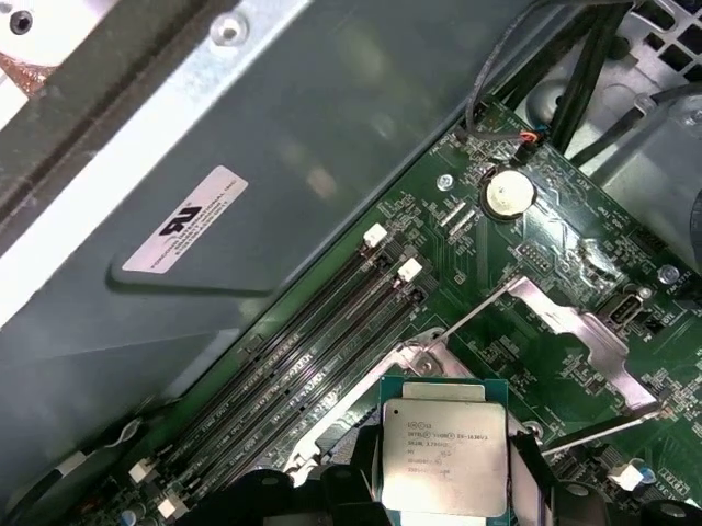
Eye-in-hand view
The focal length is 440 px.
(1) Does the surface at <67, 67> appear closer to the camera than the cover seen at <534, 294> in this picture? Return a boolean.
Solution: True
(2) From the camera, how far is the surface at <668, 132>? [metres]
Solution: 0.20 m
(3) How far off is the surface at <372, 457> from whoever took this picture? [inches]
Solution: 5 in
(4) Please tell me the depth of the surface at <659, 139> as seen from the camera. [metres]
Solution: 0.20 m
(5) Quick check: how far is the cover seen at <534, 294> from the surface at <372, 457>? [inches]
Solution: 3 in
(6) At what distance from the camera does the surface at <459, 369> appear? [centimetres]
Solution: 18 cm
